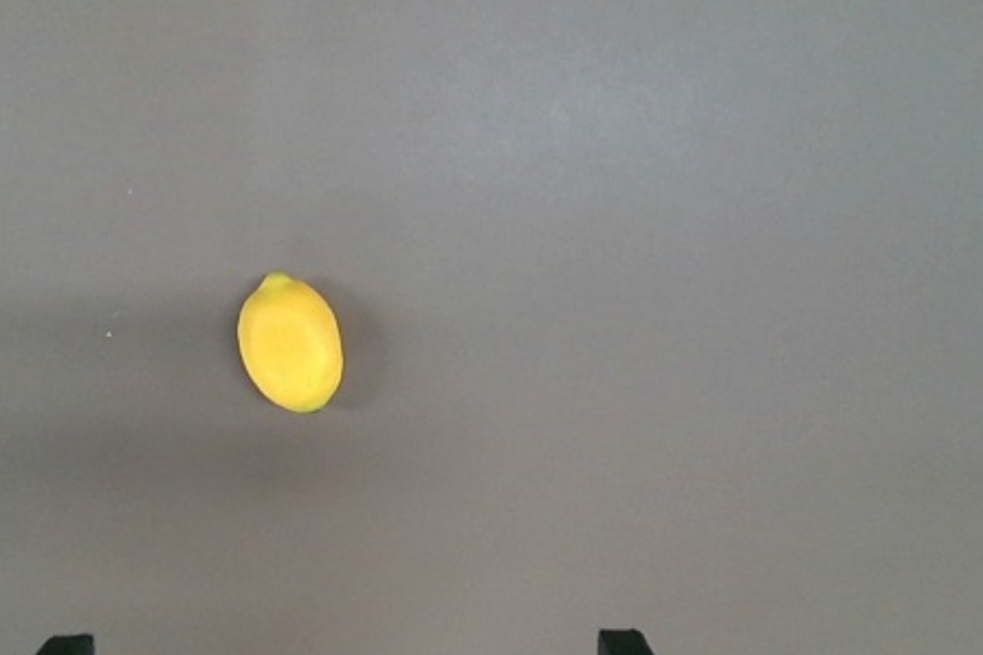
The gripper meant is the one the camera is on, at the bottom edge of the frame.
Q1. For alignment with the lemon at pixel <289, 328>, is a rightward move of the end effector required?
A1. No

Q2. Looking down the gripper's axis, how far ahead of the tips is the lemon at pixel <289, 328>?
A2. 0.365 meters

